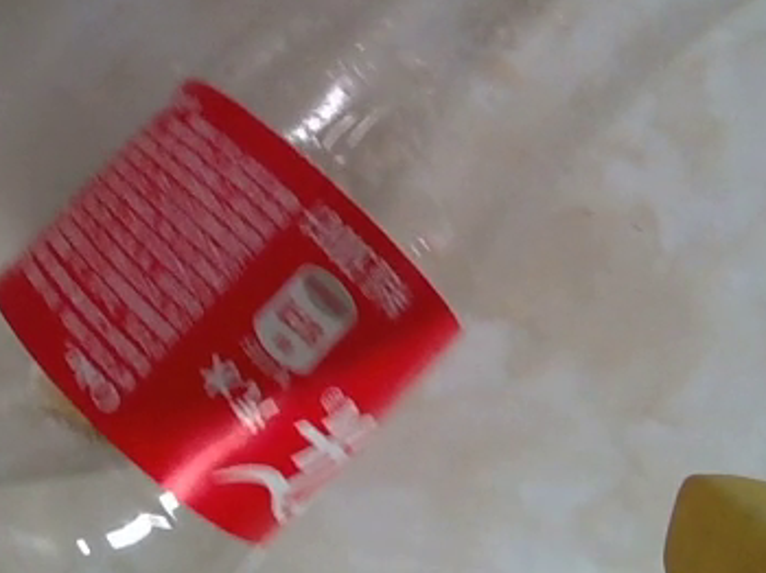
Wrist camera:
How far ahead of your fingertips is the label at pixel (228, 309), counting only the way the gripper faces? around 0.027 metres
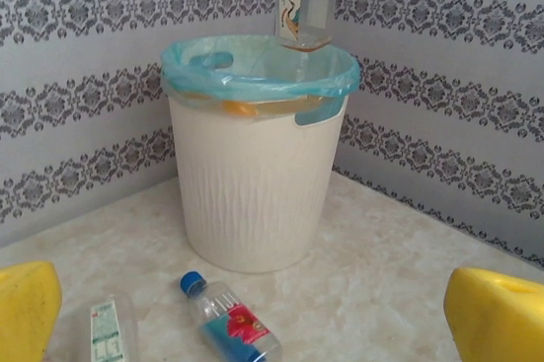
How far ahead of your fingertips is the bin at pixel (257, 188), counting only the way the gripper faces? around 0.346 metres
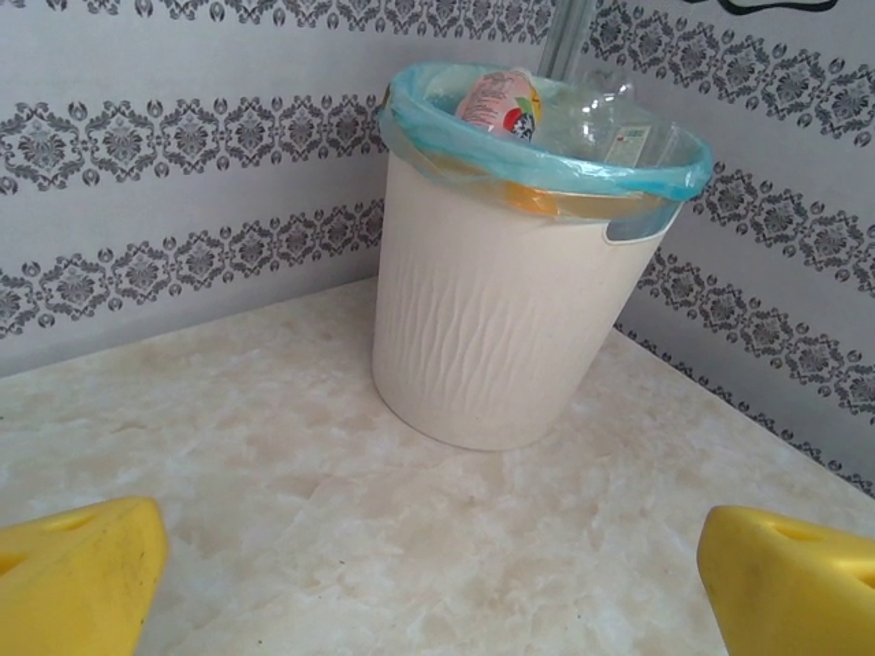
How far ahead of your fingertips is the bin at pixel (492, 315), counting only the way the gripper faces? around 0.318 metres
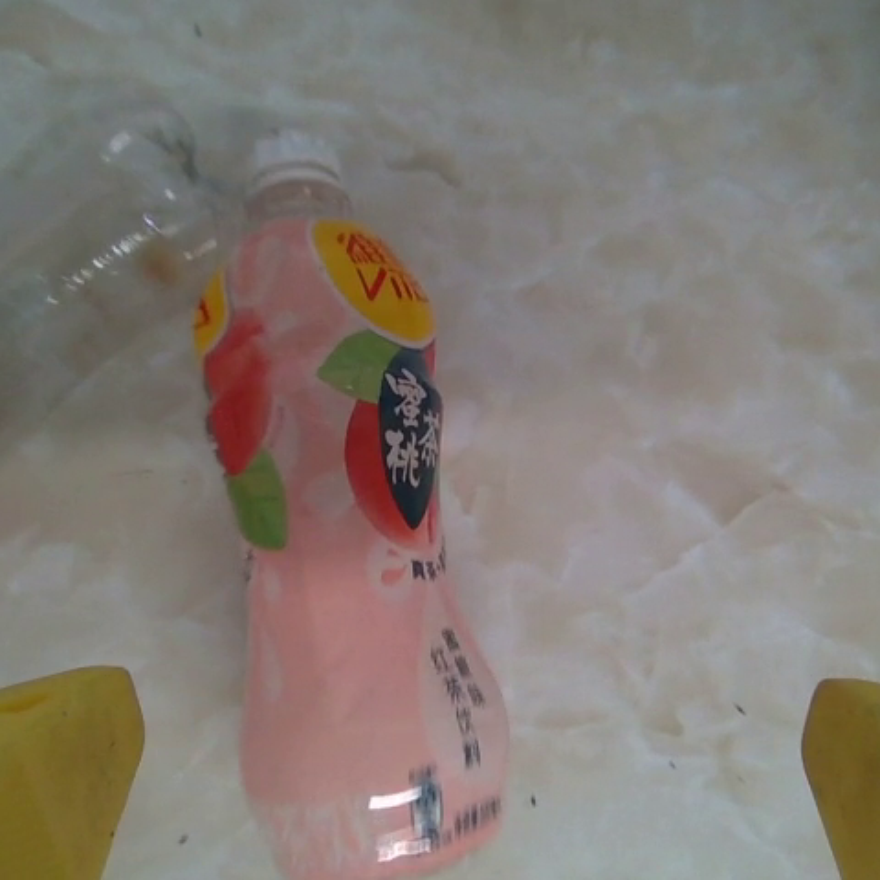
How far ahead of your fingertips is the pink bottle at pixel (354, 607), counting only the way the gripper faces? around 0.066 metres
